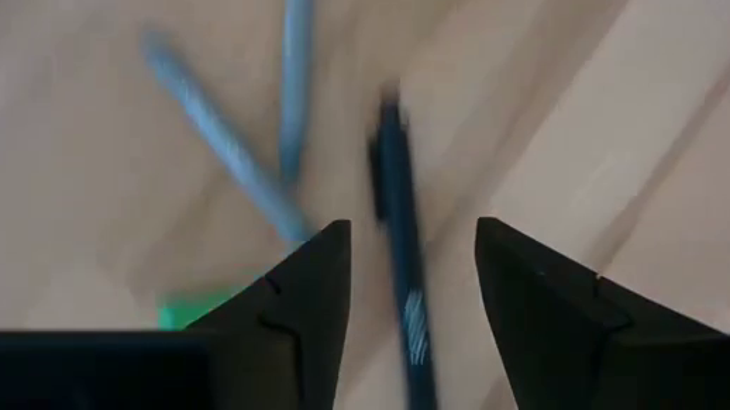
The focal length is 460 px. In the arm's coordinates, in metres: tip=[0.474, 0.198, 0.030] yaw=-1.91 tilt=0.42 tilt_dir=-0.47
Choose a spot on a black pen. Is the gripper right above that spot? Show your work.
Black pen: pixel (400, 261)
Spot straight below the gripper: (397, 224)
Error right in the picture ≈ 0.002 m
Error up in the picture ≈ -0.011 m
Picture right, in the arm's axes = (cos(yaw), sin(yaw)) = (cos(-1.91), sin(-1.91)) = (-0.333, -0.943)
Picture up, in the arm's axes = (-sin(yaw), cos(yaw)) = (0.943, -0.333)
Move = error right × picture right + error up × picture up = 0.002 × (-0.333, -0.943) + (-0.011) × (0.943, -0.333) = (-0.011, 0.002) m
New position = tip + move = (0.474, 0.198) + (-0.011, 0.002) = (0.463, 0.200) m
Distance to move = √((-0.011)² + 0.002²) = 0.011 m
Lined up (within 0.02 m)? 0.011 < 0.02, so yes
